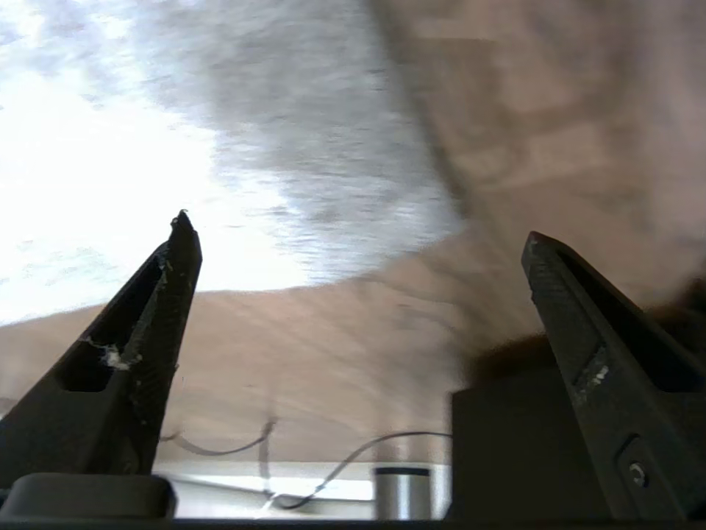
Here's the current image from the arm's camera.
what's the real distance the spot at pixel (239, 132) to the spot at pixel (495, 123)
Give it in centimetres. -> 12.3
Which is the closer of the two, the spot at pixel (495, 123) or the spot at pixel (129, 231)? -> spot at pixel (495, 123)
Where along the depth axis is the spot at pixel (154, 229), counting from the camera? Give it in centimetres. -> 29.1
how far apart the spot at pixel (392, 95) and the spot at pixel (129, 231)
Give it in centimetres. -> 18.9
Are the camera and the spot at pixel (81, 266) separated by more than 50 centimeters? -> no
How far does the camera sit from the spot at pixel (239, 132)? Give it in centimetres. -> 21.9
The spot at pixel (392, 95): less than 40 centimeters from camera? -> yes
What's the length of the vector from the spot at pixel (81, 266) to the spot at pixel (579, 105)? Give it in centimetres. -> 33.4
